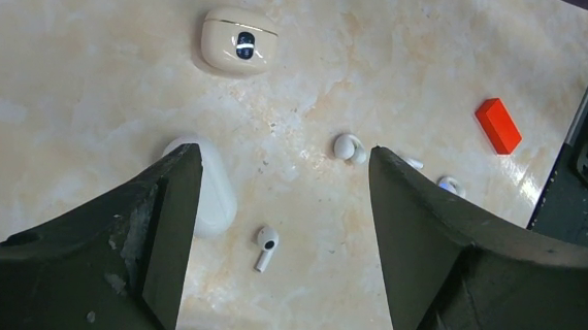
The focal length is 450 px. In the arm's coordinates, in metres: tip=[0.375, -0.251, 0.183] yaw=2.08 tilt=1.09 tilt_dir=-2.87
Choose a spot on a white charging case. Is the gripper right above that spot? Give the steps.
White charging case: pixel (218, 201)
Going straight down, the gripper lands at: (180, 167)
Gap right in the picture ≈ 0.021 m
Gap up in the picture ≈ -0.021 m
Picture right, in the arm's axes = (cos(yaw), sin(yaw)) = (cos(2.08), sin(2.08)) = (-0.487, 0.873)
Picture up, in the arm's axes = (-sin(yaw), cos(yaw)) = (-0.873, -0.487)
Move = gap right · picture right + gap up · picture up = 0.021 · (-0.487, 0.873) + (-0.021) · (-0.873, -0.487) = (0.008, 0.029) m
Goal = tip + move = (0.375, -0.251) + (0.008, 0.029) = (0.383, -0.222) m
Length of the move = √(0.008² + 0.029²) = 0.030 m
Lined up (within 0.02 m)? 0.030 ≥ 0.02, so no
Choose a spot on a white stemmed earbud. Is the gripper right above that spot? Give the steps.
White stemmed earbud: pixel (266, 237)
Going straight down, the gripper lands at: (180, 167)
Gap right in the picture ≈ 0.059 m
Gap up in the picture ≈ -0.047 m
Picture right, in the arm's axes = (cos(yaw), sin(yaw)) = (cos(2.08), sin(2.08)) = (-0.487, 0.873)
Picture up, in the arm's axes = (-sin(yaw), cos(yaw)) = (-0.873, -0.487)
Move = gap right · picture right + gap up · picture up = 0.059 · (-0.487, 0.873) + (-0.047) · (-0.873, -0.487) = (0.012, 0.074) m
Goal = tip + move = (0.375, -0.251) + (0.012, 0.074) = (0.387, -0.177) m
Length of the move = √(0.012² + 0.074²) = 0.075 m
Lined up (within 0.02 m)? 0.075 ≥ 0.02, so no
